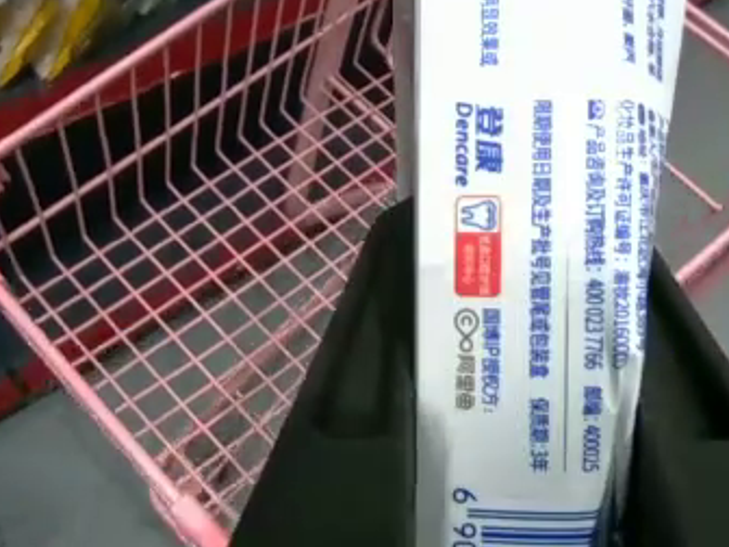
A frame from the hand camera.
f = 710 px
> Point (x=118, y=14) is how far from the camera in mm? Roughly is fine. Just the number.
732
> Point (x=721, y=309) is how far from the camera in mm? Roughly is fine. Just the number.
1236
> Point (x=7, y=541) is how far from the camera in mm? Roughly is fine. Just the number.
1005
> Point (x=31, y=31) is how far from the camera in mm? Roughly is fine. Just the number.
704
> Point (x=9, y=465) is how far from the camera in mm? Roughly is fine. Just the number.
1041
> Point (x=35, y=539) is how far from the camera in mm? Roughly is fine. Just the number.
1009
